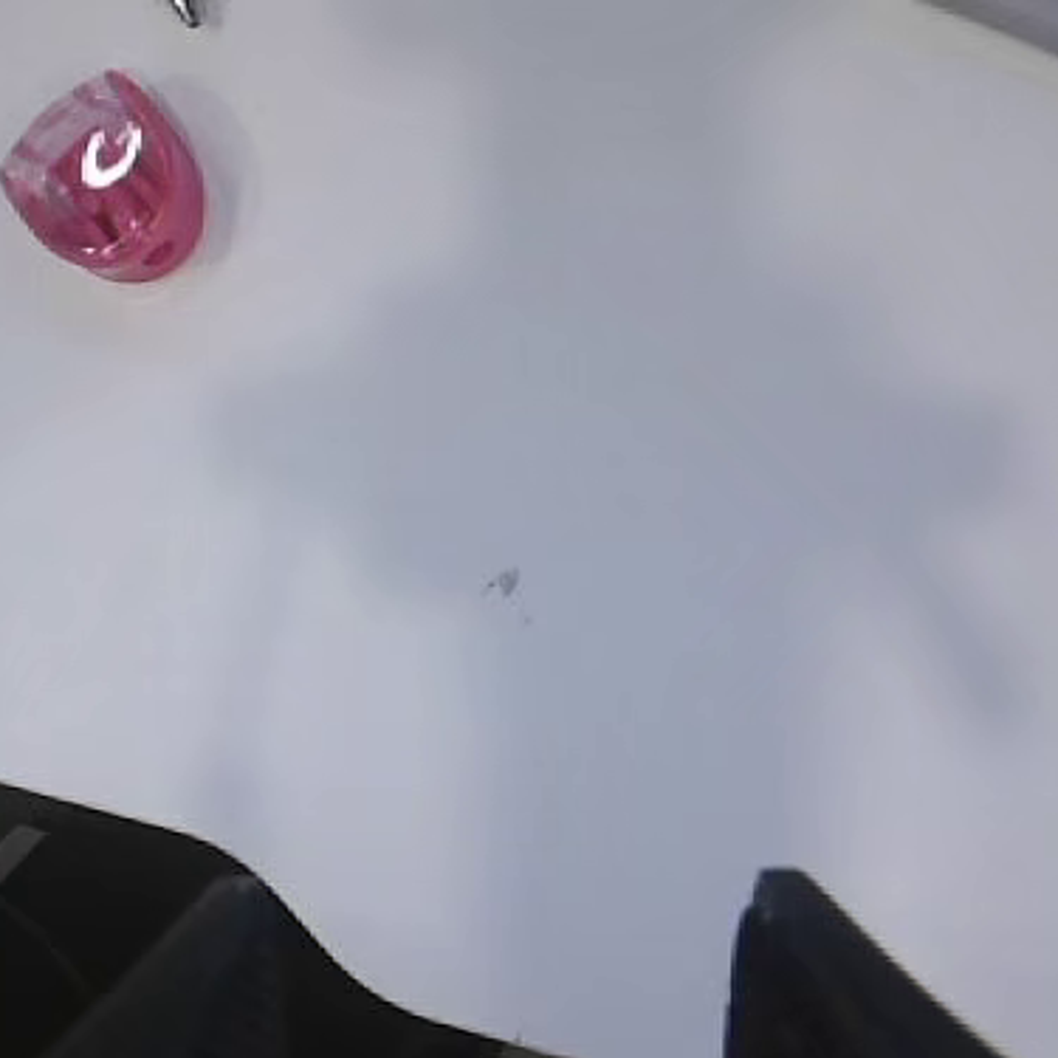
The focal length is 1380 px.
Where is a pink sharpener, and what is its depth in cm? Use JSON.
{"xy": [102, 176], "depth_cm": 29.4}
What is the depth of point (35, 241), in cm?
31.9
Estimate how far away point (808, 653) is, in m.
0.290
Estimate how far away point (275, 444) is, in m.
0.310
